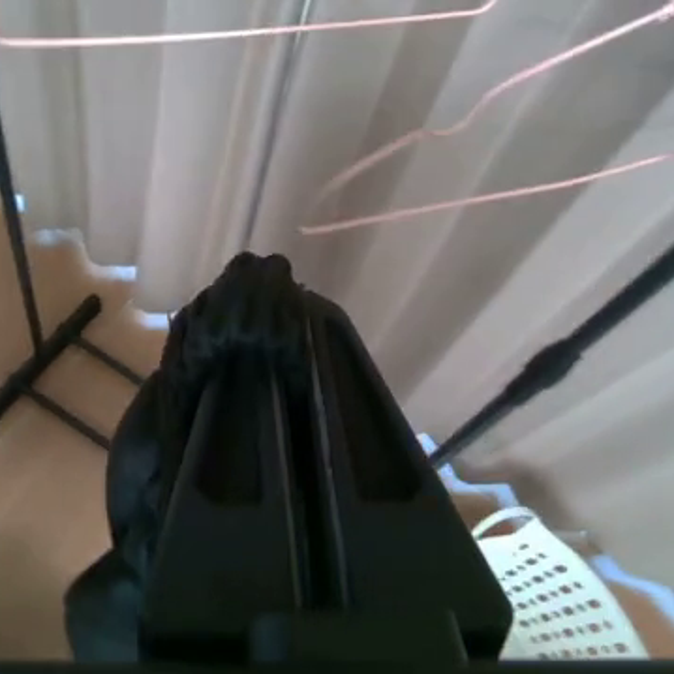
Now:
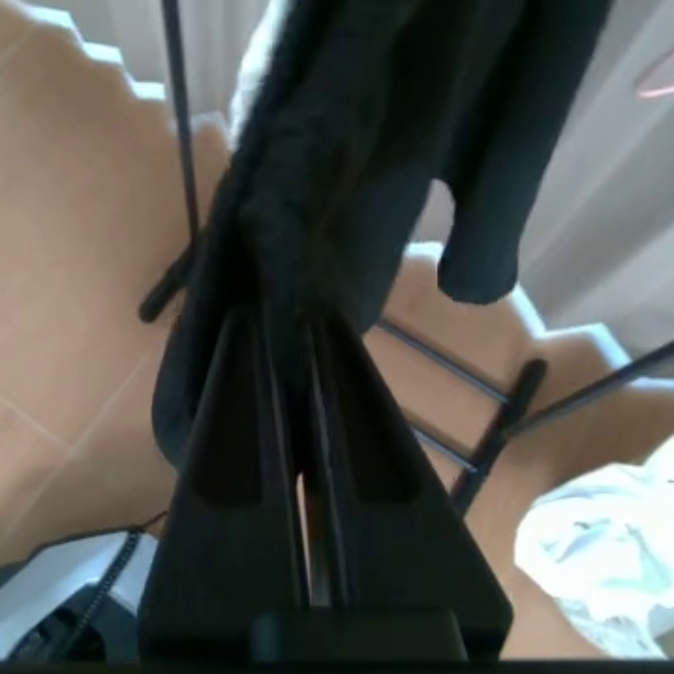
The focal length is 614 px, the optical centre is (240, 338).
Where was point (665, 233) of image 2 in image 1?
[452, 354]
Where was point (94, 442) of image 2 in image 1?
out of view
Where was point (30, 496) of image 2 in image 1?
out of view
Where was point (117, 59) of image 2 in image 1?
out of view
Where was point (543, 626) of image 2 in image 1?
out of view
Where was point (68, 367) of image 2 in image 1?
out of view
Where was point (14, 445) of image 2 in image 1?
out of view
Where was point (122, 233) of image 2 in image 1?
out of view
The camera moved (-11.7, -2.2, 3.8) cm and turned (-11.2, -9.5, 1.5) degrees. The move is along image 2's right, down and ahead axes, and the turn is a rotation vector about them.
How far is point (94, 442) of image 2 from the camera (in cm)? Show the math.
Match in image 1: out of view, so can't triangulate
Depth by eye ≈ 124.9 cm
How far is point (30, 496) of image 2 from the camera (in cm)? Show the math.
Match in image 1: out of view, so can't triangulate
Depth by eye ≈ 120.9 cm
